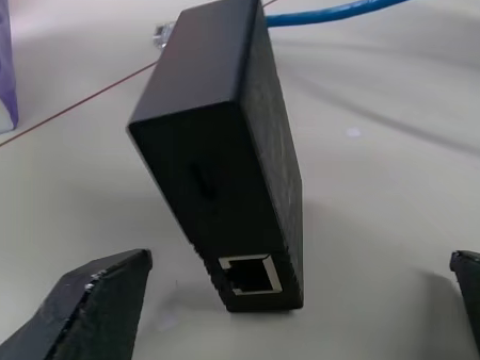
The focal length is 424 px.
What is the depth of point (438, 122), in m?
0.146
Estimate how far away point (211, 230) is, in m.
0.079
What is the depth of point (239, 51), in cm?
7.0
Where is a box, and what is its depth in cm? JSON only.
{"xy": [226, 166], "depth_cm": 7.0}
